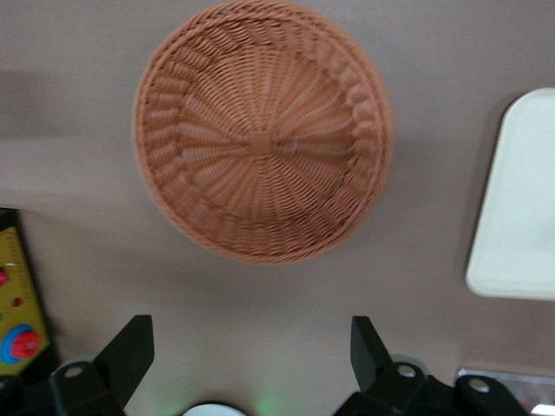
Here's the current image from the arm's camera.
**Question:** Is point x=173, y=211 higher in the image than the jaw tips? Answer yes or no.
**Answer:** Yes.

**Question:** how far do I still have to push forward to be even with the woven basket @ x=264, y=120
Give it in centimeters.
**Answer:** 26.2

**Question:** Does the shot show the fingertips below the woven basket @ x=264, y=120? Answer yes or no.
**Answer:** Yes.

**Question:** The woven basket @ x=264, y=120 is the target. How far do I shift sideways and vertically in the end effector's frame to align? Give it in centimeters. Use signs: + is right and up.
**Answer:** -0.4, 12.0

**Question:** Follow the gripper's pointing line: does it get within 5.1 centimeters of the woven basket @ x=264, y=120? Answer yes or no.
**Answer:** No.

